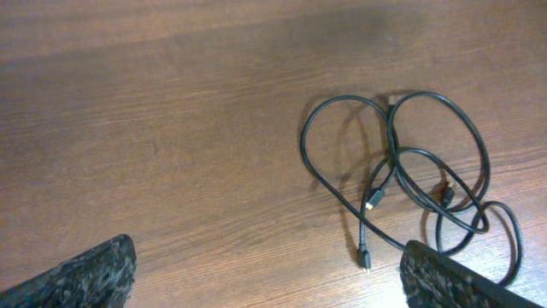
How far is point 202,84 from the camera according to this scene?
346 mm

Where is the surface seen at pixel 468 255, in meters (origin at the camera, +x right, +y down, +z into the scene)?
(0.240, 0.124, 0.339)

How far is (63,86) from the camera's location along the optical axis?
32.7cm

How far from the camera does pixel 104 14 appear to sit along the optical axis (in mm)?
350

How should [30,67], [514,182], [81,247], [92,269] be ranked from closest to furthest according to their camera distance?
[92,269]
[81,247]
[30,67]
[514,182]

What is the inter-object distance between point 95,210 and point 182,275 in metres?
0.120

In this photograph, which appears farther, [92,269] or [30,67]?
[30,67]

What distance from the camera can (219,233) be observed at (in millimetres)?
313

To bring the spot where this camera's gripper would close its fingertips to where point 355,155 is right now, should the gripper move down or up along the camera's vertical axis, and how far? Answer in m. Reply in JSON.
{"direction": "up", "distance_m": 0.033}

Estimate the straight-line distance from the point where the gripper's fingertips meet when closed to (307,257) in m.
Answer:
0.241

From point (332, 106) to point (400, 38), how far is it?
0.148m

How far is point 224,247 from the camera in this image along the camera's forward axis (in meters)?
0.311

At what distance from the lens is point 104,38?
34.4 centimetres

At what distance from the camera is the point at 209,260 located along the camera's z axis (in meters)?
0.306

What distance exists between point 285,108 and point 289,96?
0.056 feet

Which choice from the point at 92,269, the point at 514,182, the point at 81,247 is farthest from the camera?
the point at 514,182

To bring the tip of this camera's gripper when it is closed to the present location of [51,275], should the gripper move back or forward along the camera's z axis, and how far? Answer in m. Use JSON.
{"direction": "back", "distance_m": 0.031}

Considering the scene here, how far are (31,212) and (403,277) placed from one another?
368mm

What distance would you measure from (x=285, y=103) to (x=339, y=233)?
172mm

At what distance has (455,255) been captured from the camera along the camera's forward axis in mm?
337

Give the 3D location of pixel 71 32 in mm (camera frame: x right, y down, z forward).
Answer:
(-251, -151, 341)

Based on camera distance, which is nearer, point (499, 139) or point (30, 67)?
point (30, 67)

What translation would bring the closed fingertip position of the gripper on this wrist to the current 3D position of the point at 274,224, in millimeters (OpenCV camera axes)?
(2, 47, 226)

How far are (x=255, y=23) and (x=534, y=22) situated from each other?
1.395ft

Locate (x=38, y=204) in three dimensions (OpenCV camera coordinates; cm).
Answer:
(-25.6, 5.5, 29.9)

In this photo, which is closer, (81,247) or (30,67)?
(81,247)

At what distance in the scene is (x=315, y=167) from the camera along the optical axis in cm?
34.0
